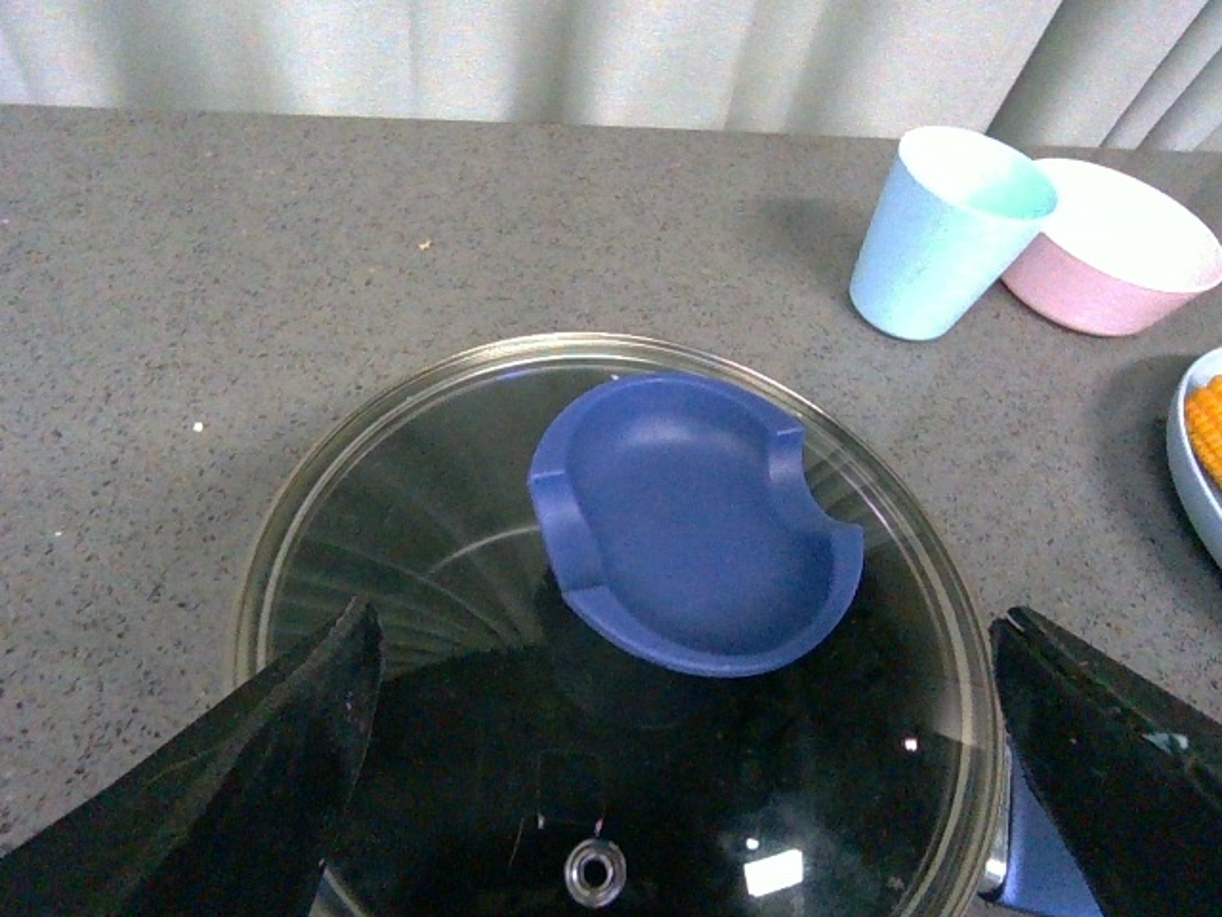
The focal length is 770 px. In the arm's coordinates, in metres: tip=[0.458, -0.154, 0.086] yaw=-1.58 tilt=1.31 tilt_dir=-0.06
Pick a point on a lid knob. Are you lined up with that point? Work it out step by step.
Lid knob: at (694, 526)
Spot straight below the gripper: (653, 676)
Offset right in the image ~ 0.010 m
Offset up in the image ~ 0.033 m
Image right, in the arm's axes = (cos(yaw), sin(yaw)) = (cos(-1.58), sin(-1.58)) = (-0.009, -1.000)
Image up, in the arm's axes = (-sin(yaw), cos(yaw)) = (1.000, -0.009)
Move = offset right * image right + offset up * image up = 0.010 * (-0.009, -1.000) + 0.033 * (1.000, -0.009) = (0.033, -0.010) m
New position = tip + move = (0.458, -0.154) + (0.033, -0.010) = (0.491, -0.164) m
Length of the move = sqrt(0.033**2 + (-0.010)**2) = 0.034 m
Lined up (within 0.02 m)? 0.034 >= 0.02, so no
